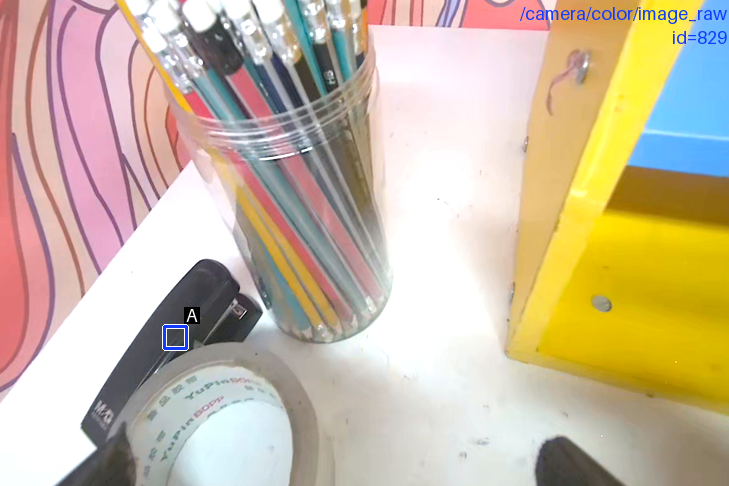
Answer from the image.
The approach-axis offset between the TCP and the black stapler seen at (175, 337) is 103 mm.
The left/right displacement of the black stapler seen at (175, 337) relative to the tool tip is 81 mm to the left.
